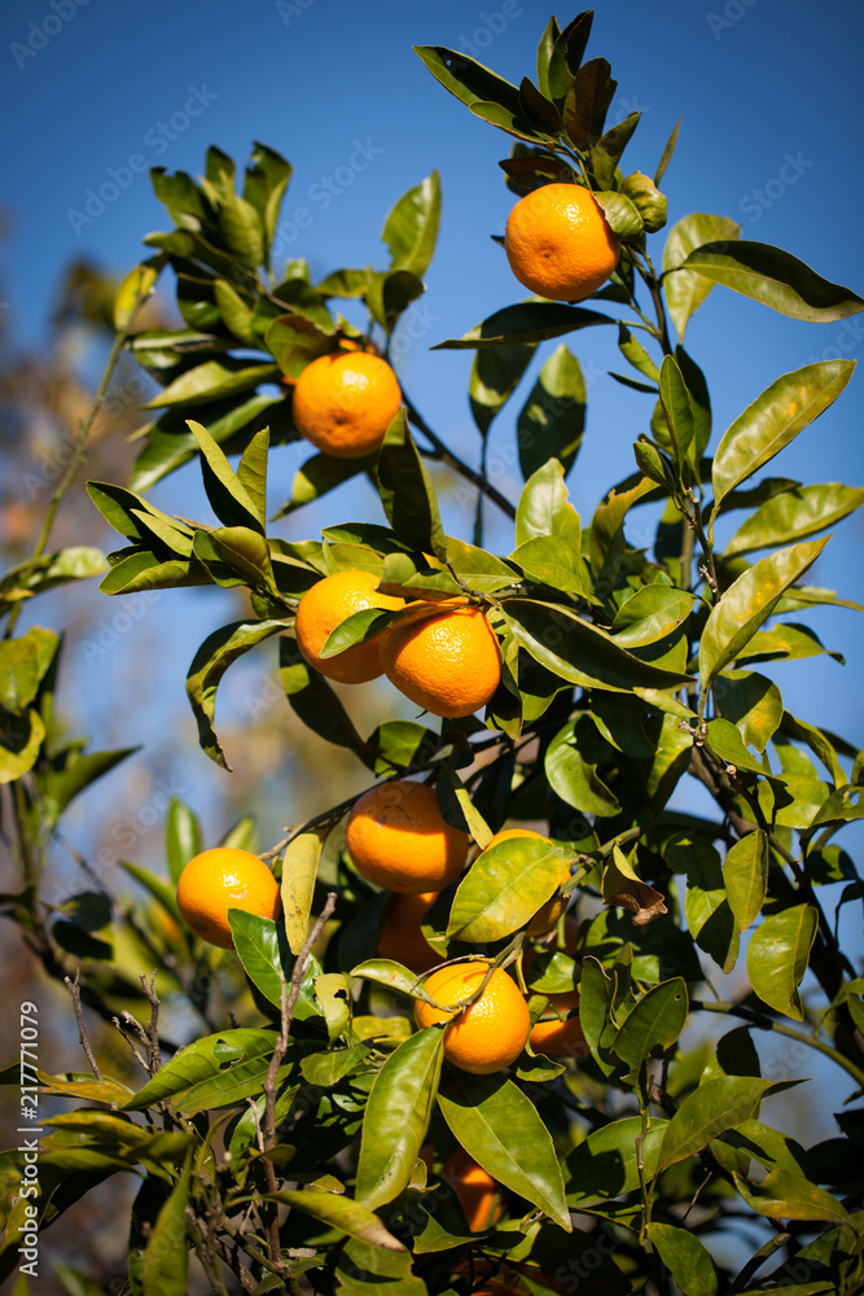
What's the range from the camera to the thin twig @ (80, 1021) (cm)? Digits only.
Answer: 50.7
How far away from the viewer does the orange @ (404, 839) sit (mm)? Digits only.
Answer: 571
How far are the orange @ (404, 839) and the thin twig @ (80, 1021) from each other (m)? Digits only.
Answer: 0.178
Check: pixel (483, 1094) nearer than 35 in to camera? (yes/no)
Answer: Yes.
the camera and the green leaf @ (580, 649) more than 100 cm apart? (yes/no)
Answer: No.
